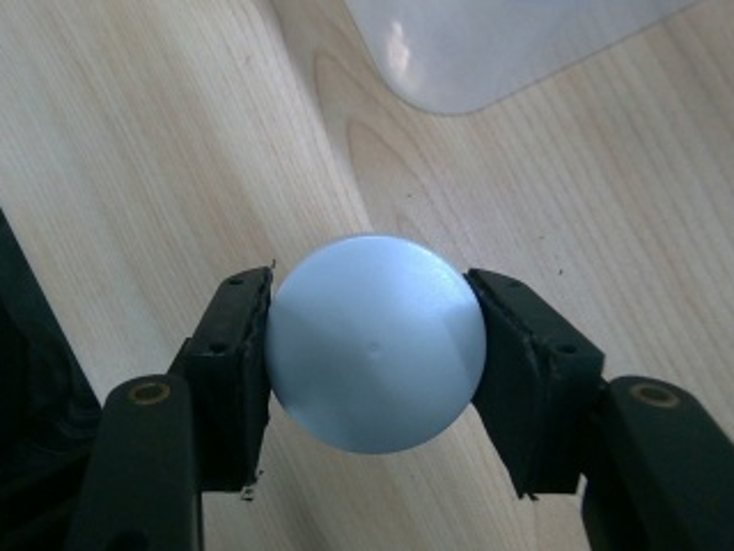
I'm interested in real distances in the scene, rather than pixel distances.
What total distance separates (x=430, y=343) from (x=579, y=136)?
0.134 m

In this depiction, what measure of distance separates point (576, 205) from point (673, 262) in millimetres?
40

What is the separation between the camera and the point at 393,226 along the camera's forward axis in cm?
18.4

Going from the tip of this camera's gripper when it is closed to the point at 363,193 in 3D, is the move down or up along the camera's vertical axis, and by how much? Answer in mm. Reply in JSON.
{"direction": "up", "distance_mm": 36}

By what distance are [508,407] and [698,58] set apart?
0.172 m

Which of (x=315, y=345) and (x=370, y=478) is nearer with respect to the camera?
(x=315, y=345)

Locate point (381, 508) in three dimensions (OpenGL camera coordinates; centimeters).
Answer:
(0.5, -8.6, -18.5)

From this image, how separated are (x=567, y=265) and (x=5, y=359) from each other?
281 millimetres

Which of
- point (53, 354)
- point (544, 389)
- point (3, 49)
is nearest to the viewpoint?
point (544, 389)

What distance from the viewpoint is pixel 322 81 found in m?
0.182

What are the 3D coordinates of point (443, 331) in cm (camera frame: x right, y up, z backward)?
(1.3, -1.0, -8.8)

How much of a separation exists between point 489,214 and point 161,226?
121 mm

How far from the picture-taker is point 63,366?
0.263 metres

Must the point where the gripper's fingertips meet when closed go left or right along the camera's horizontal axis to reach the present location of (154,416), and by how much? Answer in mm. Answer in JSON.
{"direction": "left", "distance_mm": 27}

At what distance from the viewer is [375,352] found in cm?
8.6

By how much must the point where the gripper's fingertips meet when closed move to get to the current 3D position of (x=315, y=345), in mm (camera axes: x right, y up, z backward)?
(-8, -6, 27)

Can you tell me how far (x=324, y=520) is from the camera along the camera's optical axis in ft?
0.605

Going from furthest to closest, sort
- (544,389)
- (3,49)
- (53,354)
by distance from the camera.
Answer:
(53,354) > (3,49) > (544,389)

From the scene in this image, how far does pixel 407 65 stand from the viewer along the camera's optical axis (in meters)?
0.183

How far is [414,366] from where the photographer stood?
3.39 inches

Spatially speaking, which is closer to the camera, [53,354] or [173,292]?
[173,292]

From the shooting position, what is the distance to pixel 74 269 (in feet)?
0.589

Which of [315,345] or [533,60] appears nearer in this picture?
[315,345]

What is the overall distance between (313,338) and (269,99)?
0.124 meters

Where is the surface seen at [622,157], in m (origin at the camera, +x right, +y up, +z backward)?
(0.091, 0.043, -0.187)

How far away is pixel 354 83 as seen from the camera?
18.2 cm

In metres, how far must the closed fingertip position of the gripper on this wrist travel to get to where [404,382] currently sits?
0.030
